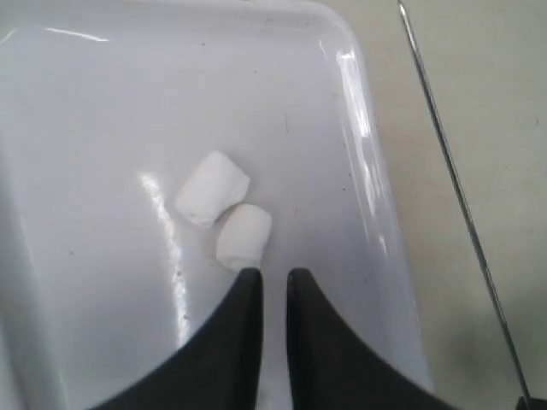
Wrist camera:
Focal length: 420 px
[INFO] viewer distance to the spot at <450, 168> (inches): 11
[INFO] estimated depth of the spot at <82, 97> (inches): 6
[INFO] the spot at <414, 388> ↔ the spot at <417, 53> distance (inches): 10
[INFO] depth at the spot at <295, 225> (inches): 8
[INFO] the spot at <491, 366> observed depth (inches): 12
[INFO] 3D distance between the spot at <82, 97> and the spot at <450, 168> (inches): 9
